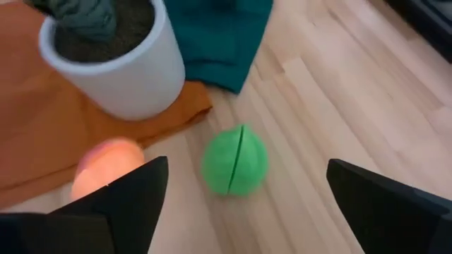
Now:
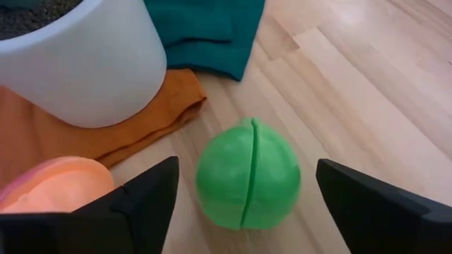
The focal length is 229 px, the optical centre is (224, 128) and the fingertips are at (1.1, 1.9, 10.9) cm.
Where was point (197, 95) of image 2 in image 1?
[205, 104]
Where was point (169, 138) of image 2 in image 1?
[183, 133]
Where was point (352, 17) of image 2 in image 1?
[328, 50]
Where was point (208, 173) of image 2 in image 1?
[209, 159]
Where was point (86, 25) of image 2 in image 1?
[141, 60]
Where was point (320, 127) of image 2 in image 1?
[292, 133]
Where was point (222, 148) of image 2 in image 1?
[220, 143]
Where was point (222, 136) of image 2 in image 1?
[221, 135]
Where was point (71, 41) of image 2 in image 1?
[131, 68]
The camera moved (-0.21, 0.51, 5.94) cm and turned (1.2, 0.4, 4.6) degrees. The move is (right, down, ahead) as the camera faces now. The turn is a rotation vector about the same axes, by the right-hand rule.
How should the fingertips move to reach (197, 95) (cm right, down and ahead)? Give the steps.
Same point in image 1: (205, 104)
Lens distortion: small
Without the rotation = (205, 104) rotated by (-1.2, -0.4, -4.6) degrees = (202, 110)
Shift in y = 110 − 95 = 15 px
Pixels from centre = 110 − 128 = -18 px
Depth = (focal length × move down − pixels from centre × move ahead) ÷ shift = (229 × 0.51 − (-18) × 5.94) ÷ 15 = (116.79 − (-106.92)) ÷ 15 = 223.71 ÷ 15 = 14.9 cm
Right of the camera = (x − centre x) × depth ÷ focal length = (197 − 224) × 14.9 ÷ 229 = -1.8 cm
Down from the camera = (y − centre y) × depth ÷ focal length = (95 − 128) × 14.9 ÷ 229 = -2.1 cm
From the fingertips = (right, down, depth) − fingertips = (-1.8, -2.1, 14.9) − (1.1, 1.9, 10.9) = (-2.9, -4.0, 4.0) cm
Is that point where the fingertips would close? no
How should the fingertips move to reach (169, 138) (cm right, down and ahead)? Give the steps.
Same point in image 1: (183, 133)
Lens distortion: small
Without the rotation = (183, 133) rotated by (-1.2, -0.4, -4.6) degrees = (182, 141)
Shift in x = 182 − 169 = 13 px
Pixels from centre = 182 − 224 = -42 px
Depth = (focal length × move right − pixels from centre × move ahead) ÷ shift = (229 × (-0.21) − (-42) × 5.94) ÷ 13 = (-48.09 − (-249.48)) ÷ 13 = 201.39 ÷ 13 = 15.5 cm
Right of the camera = (x − centre x) × depth ÷ focal length = (169 − 224) × 15.5 ÷ 229 = -3.7 cm
Down from the camera = (y − centre y) × depth ÷ focal length = (138 − 128) × 15.5 ÷ 229 = 0.7 cm
From the fingertips = (right, down, depth) − fingertips = (-3.7, 0.7, 15.5) − (1.1, 1.9, 10.9) = (-4.8, -1.2, 4.6) cm
Is that point where the fingertips would close? no
